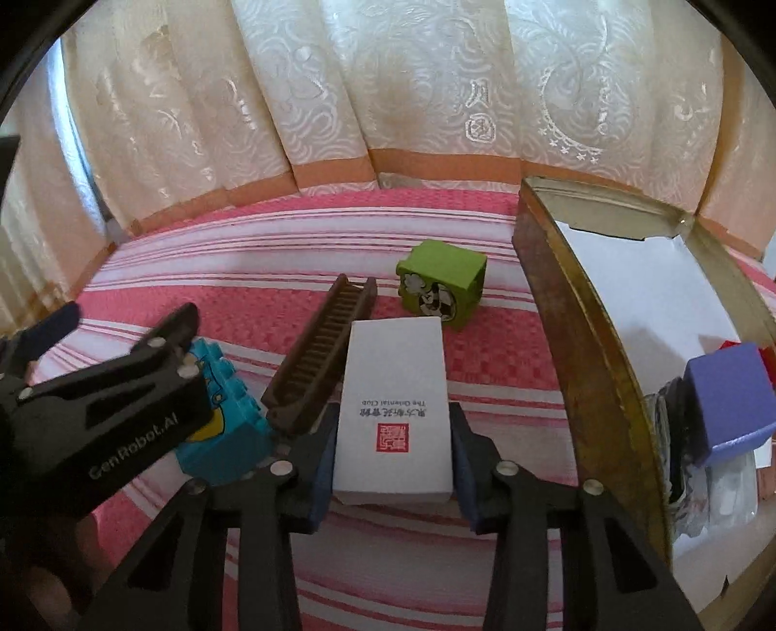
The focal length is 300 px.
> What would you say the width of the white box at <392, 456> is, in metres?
Somewhere near 0.040 m.
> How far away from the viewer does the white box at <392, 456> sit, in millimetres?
94 mm, roughly.
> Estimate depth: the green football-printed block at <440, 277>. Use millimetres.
145 mm or so.
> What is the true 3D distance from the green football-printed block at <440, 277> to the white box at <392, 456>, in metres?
Straight line: 0.089 m.
